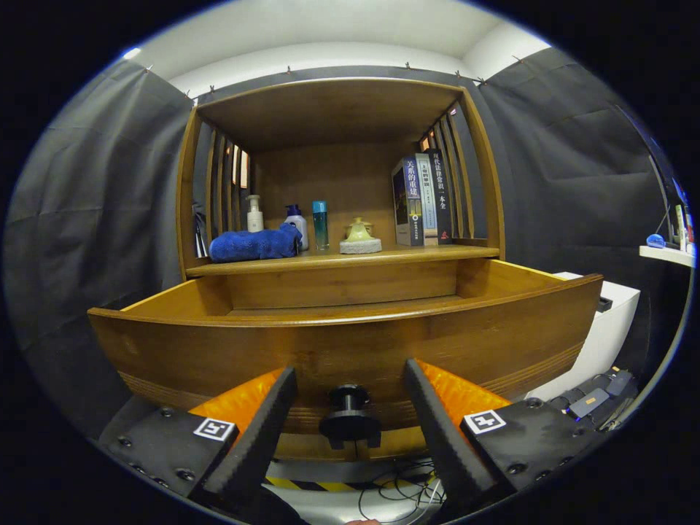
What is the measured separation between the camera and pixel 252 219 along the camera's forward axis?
0.624 m

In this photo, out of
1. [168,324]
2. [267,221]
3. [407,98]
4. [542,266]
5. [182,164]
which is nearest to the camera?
[168,324]

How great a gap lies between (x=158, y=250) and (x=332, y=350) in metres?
1.164

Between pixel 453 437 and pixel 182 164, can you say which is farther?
pixel 182 164

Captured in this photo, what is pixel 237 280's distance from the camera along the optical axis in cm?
47.2

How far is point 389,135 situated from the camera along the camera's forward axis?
24.45 inches

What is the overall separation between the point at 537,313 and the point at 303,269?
1.018 feet

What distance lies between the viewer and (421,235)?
0.543m

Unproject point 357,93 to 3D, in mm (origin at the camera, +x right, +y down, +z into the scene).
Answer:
(18, -418, 387)

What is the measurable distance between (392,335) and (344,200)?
2.059ft

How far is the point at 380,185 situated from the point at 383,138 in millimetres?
180

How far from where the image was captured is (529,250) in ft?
3.515

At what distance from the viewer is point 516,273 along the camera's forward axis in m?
0.281

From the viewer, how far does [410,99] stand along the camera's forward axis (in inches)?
15.89

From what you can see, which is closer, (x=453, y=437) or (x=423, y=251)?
(x=453, y=437)

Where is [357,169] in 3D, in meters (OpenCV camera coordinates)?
(0.025, -0.334, 0.695)

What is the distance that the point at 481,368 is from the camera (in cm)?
15.4

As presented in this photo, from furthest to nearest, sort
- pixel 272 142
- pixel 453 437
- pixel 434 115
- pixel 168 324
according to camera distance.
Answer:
pixel 272 142, pixel 434 115, pixel 168 324, pixel 453 437

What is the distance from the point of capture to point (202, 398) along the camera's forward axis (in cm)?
15.2

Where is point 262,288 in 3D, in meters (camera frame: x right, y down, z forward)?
(-0.184, 0.062, 0.478)

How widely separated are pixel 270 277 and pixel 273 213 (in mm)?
332

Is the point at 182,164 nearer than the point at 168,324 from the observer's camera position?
No

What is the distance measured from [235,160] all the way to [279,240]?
1.267 feet
